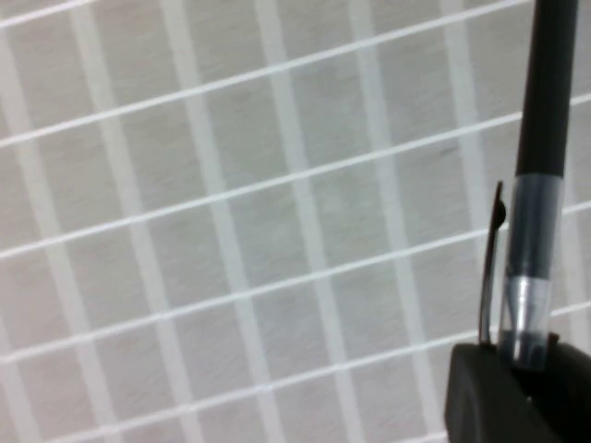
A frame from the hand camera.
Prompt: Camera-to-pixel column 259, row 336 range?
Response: I'd estimate 10.4 inches.

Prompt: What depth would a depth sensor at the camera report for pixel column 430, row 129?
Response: 9.8 inches.

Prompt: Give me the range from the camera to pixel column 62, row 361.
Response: 10.3 inches.

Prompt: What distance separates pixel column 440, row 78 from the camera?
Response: 9.6 inches.

